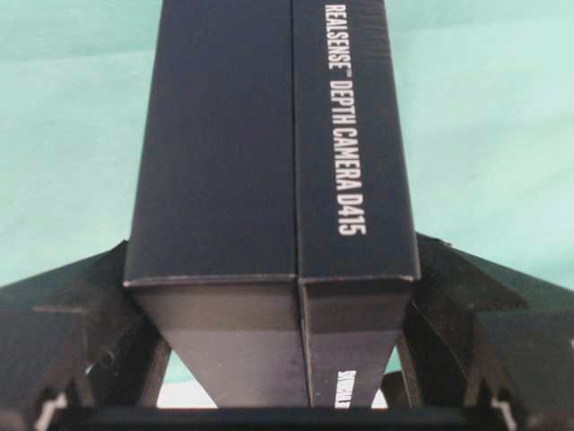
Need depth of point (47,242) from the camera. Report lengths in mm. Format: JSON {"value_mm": 316}
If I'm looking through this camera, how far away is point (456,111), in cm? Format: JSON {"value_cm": 31.8}
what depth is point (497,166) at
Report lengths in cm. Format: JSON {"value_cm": 34.2}
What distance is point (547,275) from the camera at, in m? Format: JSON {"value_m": 0.399}
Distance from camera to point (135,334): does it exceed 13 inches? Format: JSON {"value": false}
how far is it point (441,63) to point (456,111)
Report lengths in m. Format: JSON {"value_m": 0.031}
